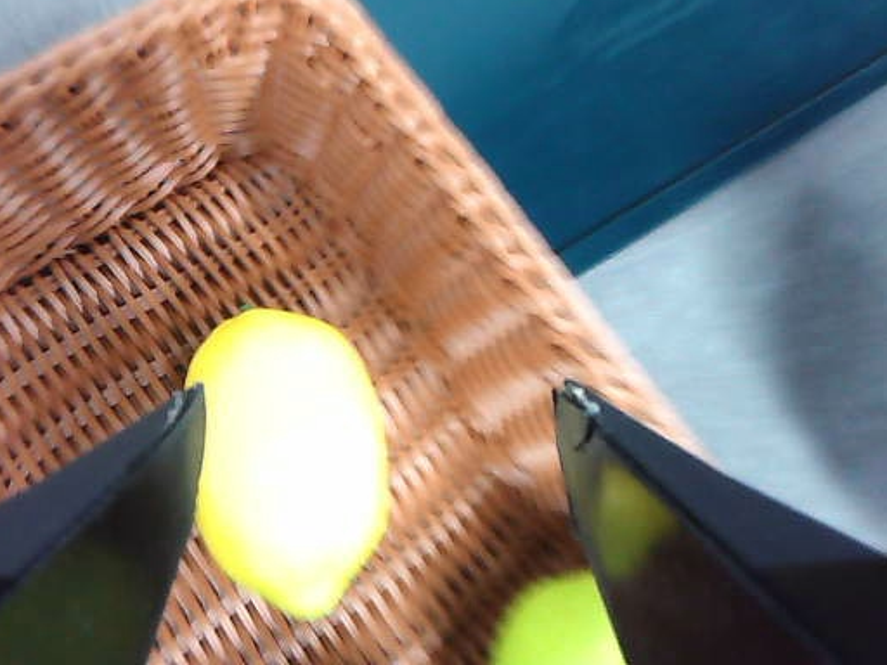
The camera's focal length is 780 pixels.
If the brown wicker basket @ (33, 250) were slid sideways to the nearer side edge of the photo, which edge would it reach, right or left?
Left.
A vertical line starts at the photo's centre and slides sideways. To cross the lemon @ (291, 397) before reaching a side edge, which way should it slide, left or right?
Left.
